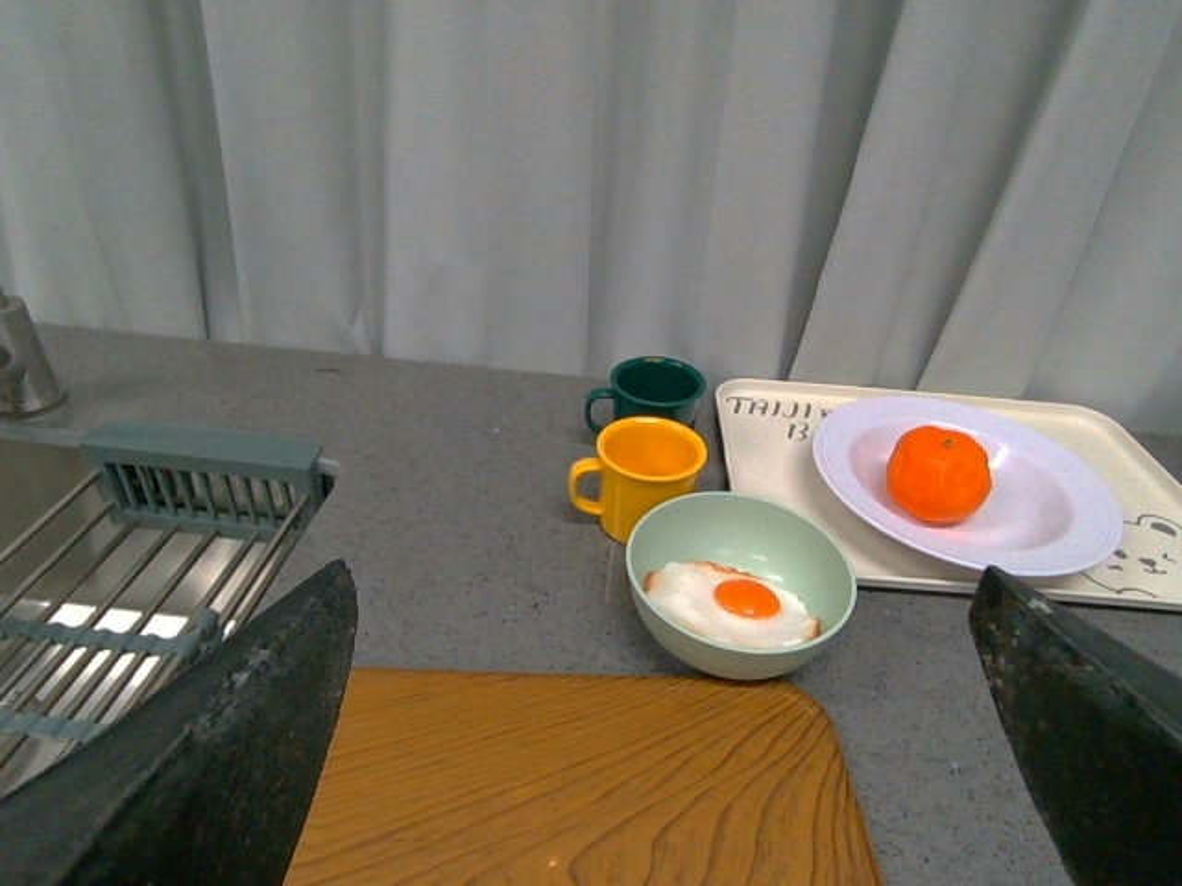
- Verify: width of the yellow mug at (x=651, y=460) > 7 cm? Yes or no?
- yes
- Depth estimate for the tray at (x=462, y=776), please. Answer in centimeters.
- Looks like 35.6 cm.
- depth from camera for the bowl at (x=761, y=536)
Answer in centimeters.
- It's roughly 47.9 cm from the lens.
- Which object has the greater depth, the yellow mug at (x=651, y=460) or the green mug at (x=651, y=386)?
- My answer is the green mug.
